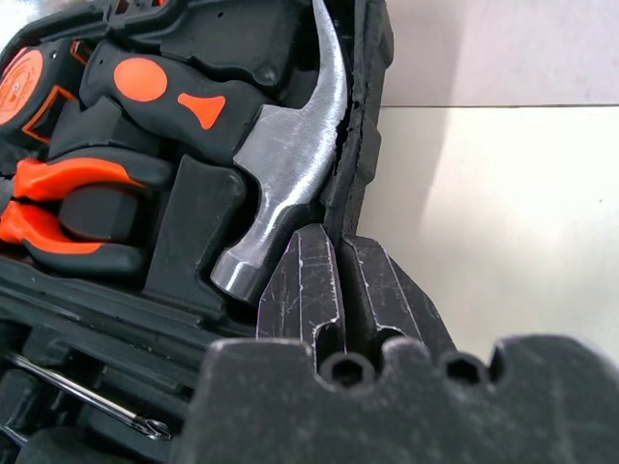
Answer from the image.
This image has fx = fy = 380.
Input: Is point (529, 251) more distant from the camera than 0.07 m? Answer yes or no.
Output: yes
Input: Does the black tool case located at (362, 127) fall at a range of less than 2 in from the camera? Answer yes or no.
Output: no
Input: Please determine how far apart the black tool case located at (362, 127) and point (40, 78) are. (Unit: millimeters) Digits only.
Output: 173
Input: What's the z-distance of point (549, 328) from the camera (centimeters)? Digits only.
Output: 10.6
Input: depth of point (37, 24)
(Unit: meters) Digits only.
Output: 0.211
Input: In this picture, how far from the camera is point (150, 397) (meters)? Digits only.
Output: 0.112
